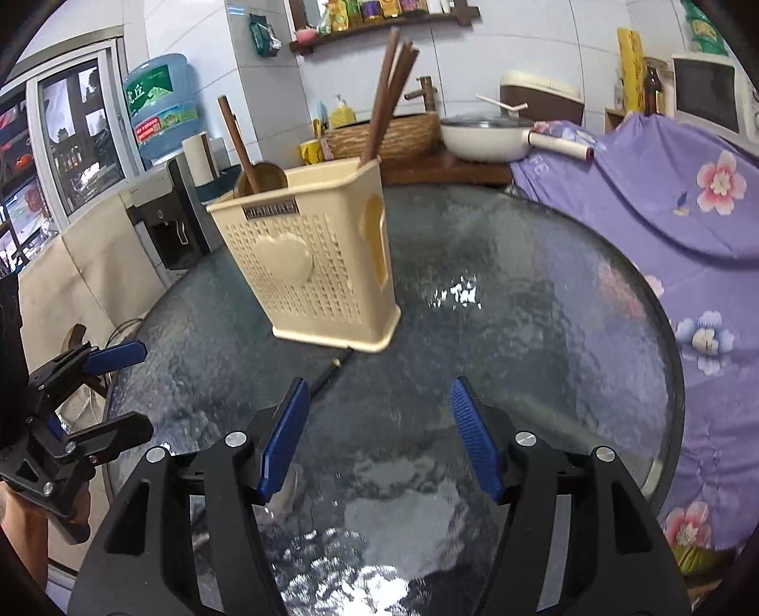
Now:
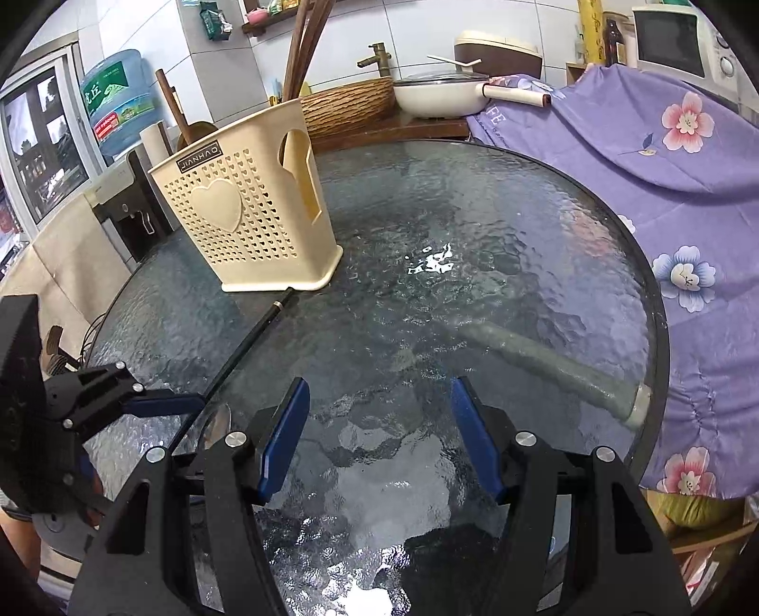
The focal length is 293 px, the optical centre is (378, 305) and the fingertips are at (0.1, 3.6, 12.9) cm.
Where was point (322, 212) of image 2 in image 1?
[389, 277]
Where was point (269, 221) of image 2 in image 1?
[339, 284]
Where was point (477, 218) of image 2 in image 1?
[518, 273]
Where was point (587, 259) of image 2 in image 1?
[616, 319]
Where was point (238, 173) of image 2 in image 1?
[314, 235]
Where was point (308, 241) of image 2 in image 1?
[375, 306]
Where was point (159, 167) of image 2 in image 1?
[221, 206]
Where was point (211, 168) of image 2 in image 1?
[283, 223]
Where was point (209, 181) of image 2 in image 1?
[278, 234]
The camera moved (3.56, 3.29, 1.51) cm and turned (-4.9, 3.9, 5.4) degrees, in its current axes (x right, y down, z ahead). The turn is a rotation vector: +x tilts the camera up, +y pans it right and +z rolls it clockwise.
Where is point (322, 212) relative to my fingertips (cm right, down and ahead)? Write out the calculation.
Match in image 1: (389, 277)
Lens distortion: small
With the camera's turn undone = (389, 277) rotated by (4.9, -3.9, -5.4) degrees = (365, 251)
Parallax in x = 365 - 322 = 43 px
Pixels from centre = 365 - 378 = -13 px
Depth = (focal length · move right - pixels from centre · move ahead) / parallax = (293 · 3.56 - (-13) · 1.51) / 43 = (1043.08 - (-19.63)) / 43 = 1062.71 / 43 = 24.7 cm
Right of the camera ≈ -5.0 cm
Down from the camera ≈ -8.2 cm
From the fingertips = (right, down, depth) - fingertips = (-5.0, -8.2, 24.7) - (0.1, 3.6, 12.9) = (-5.1, -11.8, 11.8) cm
Between the fingers? no
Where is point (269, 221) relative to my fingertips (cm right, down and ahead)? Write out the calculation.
Match in image 1: (339, 284)
Lens distortion: too large to triangulate
Depth ≈ 20.9 cm
Right of the camera ≈ -8.5 cm
Down from the camera ≈ -6.5 cm
From the fingertips = (right, down, depth) - fingertips = (-8.5, -6.5, 20.9) - (0.1, 3.6, 12.9) = (-8.6, -10.1, 8.0) cm
Between the fingers? no
